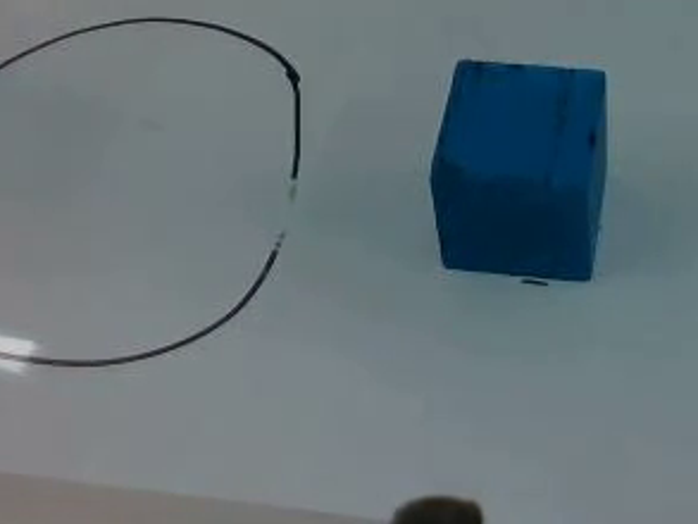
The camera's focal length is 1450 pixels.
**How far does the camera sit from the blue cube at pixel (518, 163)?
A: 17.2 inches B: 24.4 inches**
A

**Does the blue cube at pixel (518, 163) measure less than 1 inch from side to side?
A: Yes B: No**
B

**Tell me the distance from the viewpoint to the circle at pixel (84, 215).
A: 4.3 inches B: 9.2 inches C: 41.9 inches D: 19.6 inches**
D

